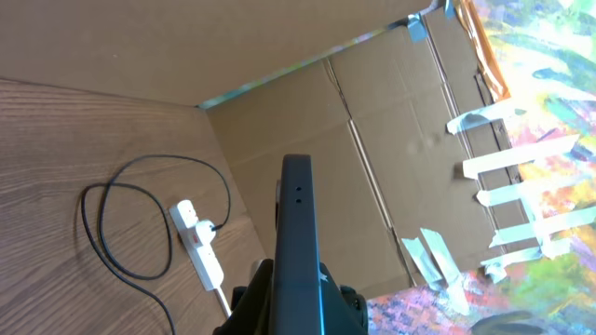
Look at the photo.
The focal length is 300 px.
<question>I need to know: is point 420,313 nearer the camera than point 44,36 is? Return a boolean.</question>
<answer>False</answer>
<question>From this vantage point, how far off is point 396,79? Round it. Write numbers in words.</question>
<answer>Ninety-two centimetres.</answer>
<question>Tell which is farther away: point 552,76 or point 36,291.</question>
<answer>Point 552,76.</answer>
<question>Going by depth from the camera, is point 111,69 the nearer one relative to point 34,118? Return a boolean.</question>
<answer>False</answer>
<question>How far is point 552,76 to point 396,79? Round it. Write numbers in words.</question>
<answer>Forty-four centimetres.</answer>
